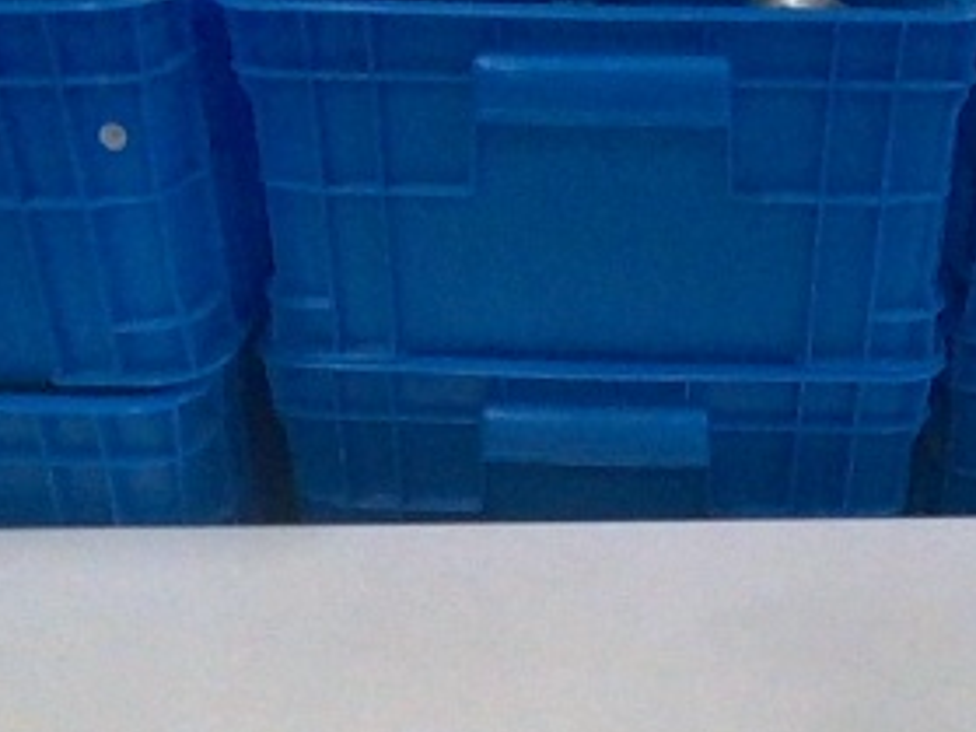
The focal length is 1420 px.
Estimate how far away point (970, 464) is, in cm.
71.0
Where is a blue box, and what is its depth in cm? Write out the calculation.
Position in the image: (676, 176)
Edge pixels: (257, 119), (956, 119)
Size in pixels = 956 - 257 = 699 px
Physical size ≈ 28.9 cm
Depth = focal length × physical size / size in pixels = 1420 × 28.9 / 699 = 58.7 cm
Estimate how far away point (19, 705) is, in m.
0.51
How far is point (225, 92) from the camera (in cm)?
59.6
